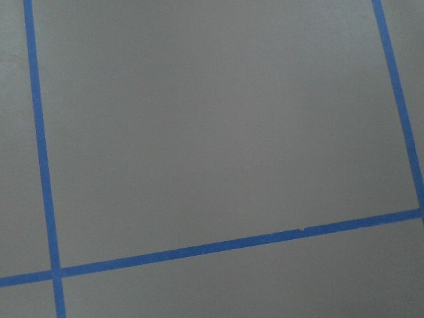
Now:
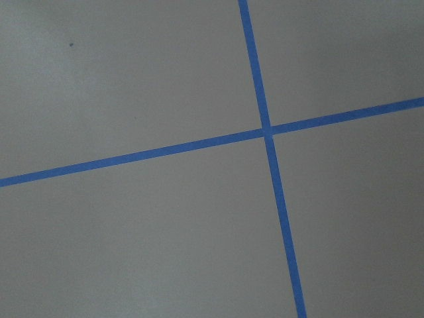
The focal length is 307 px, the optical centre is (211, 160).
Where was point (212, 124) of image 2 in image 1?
out of view
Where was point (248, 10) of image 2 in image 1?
[44, 143]
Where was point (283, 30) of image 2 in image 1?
[79, 167]
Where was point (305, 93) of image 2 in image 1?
[96, 233]
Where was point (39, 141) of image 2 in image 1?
out of view
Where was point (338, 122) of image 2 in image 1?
[129, 266]
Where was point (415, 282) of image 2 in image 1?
out of view
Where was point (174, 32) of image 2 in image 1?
out of view
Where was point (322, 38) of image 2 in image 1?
[117, 176]
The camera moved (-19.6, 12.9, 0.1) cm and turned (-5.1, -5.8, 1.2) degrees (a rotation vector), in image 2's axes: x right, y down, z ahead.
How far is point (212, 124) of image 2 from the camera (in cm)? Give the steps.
Same point in image 1: out of view, so can't triangulate
Depth ≈ 36.4 cm
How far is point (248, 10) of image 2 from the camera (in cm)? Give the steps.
Same point in image 1: (44, 143)
Lens distortion: small
With the camera's turn undone = (44, 143) rotated by (5.1, 5.8, -1.2) degrees = (81, 120)
Shift in x = 81 − 248 = -167 px
Pixels from centre = 81 − 211 = -130 px
Depth = (focal length × move right − pixels from centre × move ahead) / shift = (307 × (-19.6) − (-130) × 0.1) / (-167) = (-6017.2 − (-13)) / (-167) = -6004.2 / (-167) = 36.0 cm
